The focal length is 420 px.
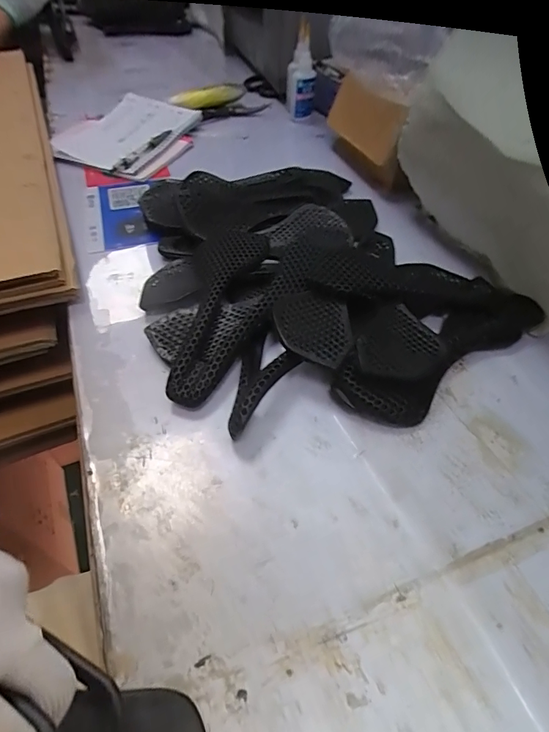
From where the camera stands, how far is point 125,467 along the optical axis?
32.5 centimetres

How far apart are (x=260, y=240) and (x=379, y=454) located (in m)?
0.28

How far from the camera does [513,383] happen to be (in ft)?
1.26

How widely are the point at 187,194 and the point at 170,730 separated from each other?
1.526ft

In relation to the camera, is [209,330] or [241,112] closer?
[209,330]

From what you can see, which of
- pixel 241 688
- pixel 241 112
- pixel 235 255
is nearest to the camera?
pixel 241 688

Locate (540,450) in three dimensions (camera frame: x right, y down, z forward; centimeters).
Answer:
(22.0, 7.0, 34.4)

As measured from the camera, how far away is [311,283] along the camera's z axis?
0.40 m

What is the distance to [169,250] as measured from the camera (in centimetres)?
48.2

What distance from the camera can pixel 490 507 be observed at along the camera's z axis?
31.2 centimetres

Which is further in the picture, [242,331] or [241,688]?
[242,331]

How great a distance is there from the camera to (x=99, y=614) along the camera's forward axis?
0.27 metres

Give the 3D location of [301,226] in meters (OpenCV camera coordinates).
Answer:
(0.032, -0.169, 0.504)

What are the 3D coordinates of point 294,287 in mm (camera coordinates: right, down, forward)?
(20, -78, 411)

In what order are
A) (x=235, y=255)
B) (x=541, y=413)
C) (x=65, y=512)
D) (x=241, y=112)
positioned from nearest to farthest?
1. (x=541, y=413)
2. (x=235, y=255)
3. (x=241, y=112)
4. (x=65, y=512)

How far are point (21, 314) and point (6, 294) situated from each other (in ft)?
0.08

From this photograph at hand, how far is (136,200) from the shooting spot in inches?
21.92

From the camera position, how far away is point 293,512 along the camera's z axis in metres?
0.31

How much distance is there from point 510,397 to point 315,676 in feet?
0.91

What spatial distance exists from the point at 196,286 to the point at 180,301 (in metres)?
0.03

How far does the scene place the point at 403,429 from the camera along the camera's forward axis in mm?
353

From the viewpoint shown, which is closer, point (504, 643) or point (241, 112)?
point (504, 643)

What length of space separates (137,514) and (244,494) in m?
0.08
